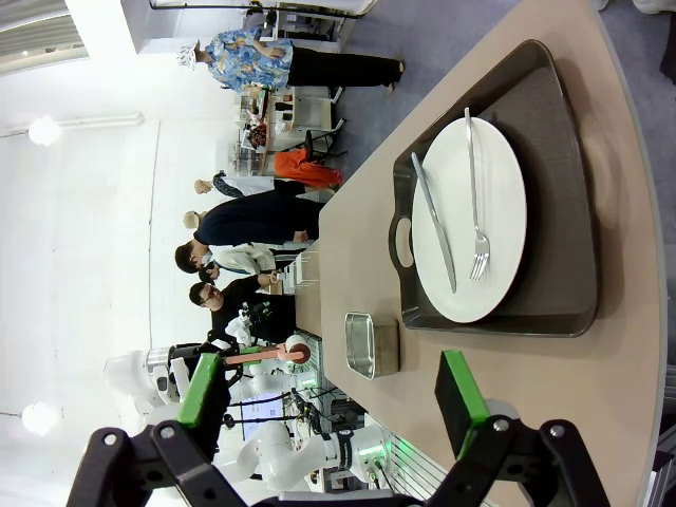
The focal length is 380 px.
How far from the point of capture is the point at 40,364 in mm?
3479

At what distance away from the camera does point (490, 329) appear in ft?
1.354

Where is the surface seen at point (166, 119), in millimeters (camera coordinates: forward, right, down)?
(4029, -2057, -1664)

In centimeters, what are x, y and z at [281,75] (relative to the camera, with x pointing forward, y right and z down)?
(224.8, -37.2, -118.3)

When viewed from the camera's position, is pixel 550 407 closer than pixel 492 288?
Yes

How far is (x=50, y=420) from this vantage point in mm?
3476

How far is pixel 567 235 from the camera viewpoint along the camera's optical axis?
32.0 centimetres

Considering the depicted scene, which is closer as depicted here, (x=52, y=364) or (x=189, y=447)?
(x=189, y=447)

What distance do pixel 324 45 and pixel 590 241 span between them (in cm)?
408.7

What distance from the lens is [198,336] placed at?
168.16 inches

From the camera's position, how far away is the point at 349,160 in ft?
11.987

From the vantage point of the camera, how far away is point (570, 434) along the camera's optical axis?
3.28 inches

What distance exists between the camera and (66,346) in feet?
11.906

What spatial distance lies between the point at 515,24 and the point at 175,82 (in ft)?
13.529

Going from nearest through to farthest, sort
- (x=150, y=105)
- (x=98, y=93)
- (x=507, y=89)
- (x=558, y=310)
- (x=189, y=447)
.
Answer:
(x=189, y=447)
(x=558, y=310)
(x=507, y=89)
(x=98, y=93)
(x=150, y=105)

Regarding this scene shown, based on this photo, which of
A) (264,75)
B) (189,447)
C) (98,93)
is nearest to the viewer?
(189,447)

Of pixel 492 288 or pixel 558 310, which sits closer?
pixel 558 310

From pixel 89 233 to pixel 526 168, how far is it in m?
4.542

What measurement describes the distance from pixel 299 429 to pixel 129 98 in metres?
3.812

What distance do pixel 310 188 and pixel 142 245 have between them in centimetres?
204.8

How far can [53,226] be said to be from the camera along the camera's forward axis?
3.548m

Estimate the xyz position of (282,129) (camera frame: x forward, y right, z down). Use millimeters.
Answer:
(3701, -576, -1321)

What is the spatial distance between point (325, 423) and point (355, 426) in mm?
209
